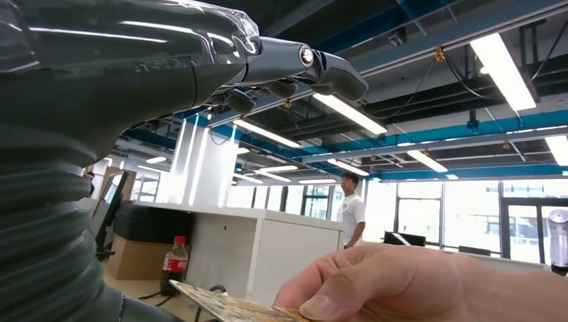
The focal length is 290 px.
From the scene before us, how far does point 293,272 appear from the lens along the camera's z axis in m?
0.478
